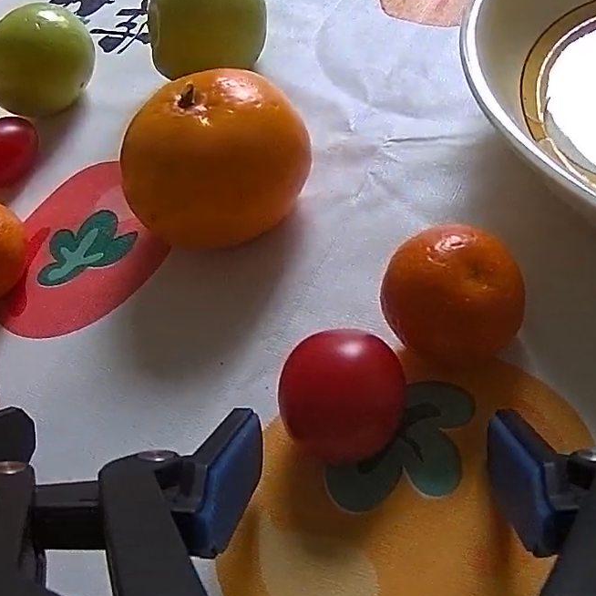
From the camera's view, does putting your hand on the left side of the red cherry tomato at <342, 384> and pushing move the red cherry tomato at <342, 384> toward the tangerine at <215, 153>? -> No.
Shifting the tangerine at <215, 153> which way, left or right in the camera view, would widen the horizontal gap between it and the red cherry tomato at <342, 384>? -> Left.
